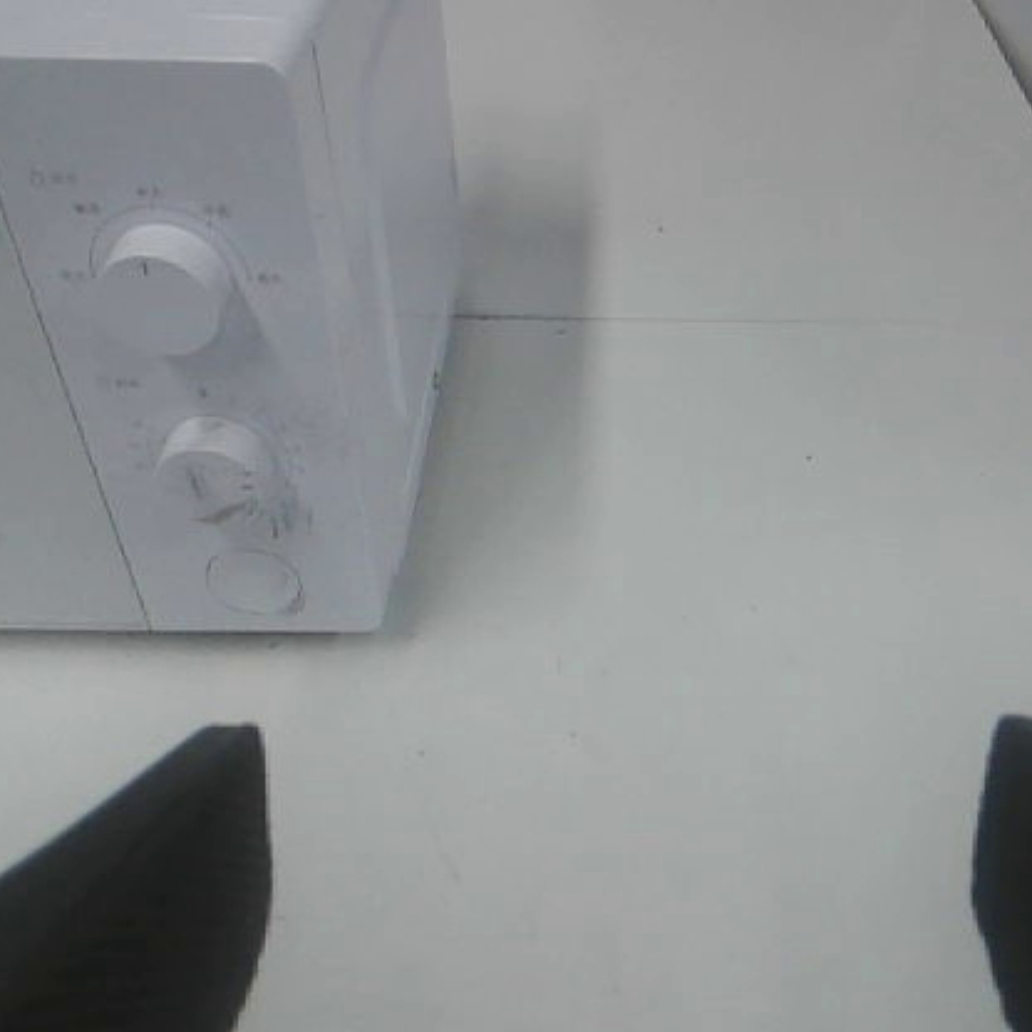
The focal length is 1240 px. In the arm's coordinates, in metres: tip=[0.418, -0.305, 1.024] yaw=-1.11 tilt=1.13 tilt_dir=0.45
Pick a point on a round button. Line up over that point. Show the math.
Round button: at (256, 584)
Where the gripper would land: below the image
Gap right in the image: about -0.125 m
Gap up in the image: about 0.247 m
Image right, in the arm's axes = (cos(yaw), sin(yaw)) = (cos(-1.11), sin(-1.11)) = (0.445, -0.896)
Image up, in the arm's axes = (-sin(yaw), cos(yaw)) = (0.896, 0.445)
Move = gap right * image right + gap up * image up = -0.125 * (0.445, -0.896) + 0.247 * (0.896, 0.445) = (0.166, 0.222) m
Target = tip + move = (0.418, -0.305) + (0.166, 0.222) = (0.584, -0.083) m
Distance to move = sqrt(0.166^2 + 0.222^2) = 0.277 m
Lined up to begin with (within 0.02 m)? 0.277 >= 0.02, so no
